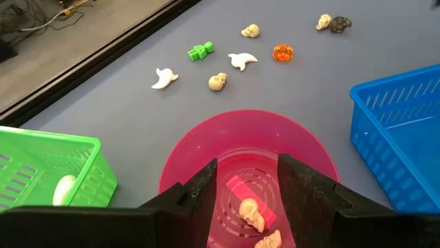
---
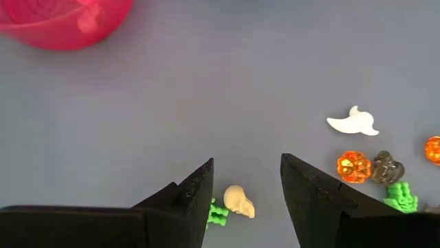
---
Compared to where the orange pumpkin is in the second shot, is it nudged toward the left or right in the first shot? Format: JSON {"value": "left"}
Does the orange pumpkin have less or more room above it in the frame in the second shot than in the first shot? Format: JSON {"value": "more"}
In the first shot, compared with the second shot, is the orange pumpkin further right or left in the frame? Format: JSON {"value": "left"}
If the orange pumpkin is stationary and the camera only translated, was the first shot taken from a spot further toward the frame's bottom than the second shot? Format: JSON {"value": "yes"}
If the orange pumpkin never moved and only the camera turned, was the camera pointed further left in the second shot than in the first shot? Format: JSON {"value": "yes"}
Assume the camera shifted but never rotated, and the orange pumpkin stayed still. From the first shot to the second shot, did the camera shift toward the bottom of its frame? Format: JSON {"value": "no"}
